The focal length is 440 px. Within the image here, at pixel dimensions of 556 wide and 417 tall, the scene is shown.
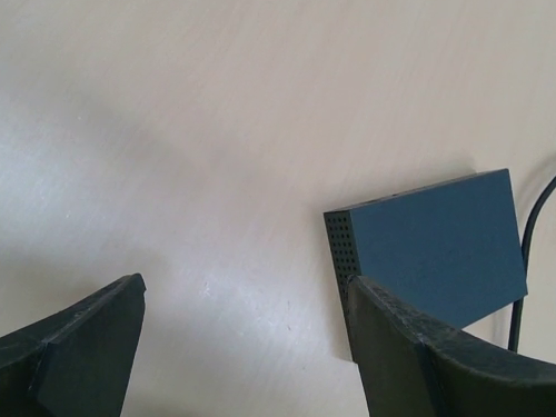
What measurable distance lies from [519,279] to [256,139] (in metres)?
0.231

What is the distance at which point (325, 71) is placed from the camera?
0.286 metres

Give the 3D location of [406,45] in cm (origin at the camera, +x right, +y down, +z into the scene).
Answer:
(9.3, -11.8, 32.5)

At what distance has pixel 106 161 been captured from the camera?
0.699 feet

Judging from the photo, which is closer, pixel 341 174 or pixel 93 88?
pixel 93 88

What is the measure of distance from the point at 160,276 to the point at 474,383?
183 millimetres

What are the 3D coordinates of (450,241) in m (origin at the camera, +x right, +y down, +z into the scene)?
(0.117, 0.023, 0.297)

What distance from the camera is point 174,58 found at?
23.5cm

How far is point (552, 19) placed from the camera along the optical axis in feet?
1.406

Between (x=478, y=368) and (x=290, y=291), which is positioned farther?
(x=290, y=291)

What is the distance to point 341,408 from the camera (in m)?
0.272

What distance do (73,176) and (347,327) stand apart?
0.604ft

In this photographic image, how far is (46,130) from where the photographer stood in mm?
200

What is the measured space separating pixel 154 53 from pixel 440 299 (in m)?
0.231

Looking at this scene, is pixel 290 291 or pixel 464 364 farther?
pixel 290 291

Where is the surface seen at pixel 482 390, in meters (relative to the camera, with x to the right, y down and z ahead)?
(0.029, 0.026, 0.060)

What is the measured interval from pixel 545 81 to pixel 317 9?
256 millimetres

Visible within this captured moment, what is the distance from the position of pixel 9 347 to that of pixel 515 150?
0.404 metres

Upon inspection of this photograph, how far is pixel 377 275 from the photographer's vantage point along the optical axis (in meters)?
0.262

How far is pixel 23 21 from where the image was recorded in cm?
20.1

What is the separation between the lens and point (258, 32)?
0.263 metres

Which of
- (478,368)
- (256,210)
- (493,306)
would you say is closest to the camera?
(478,368)

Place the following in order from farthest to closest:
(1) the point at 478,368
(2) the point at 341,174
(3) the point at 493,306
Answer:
(3) the point at 493,306 > (2) the point at 341,174 > (1) the point at 478,368
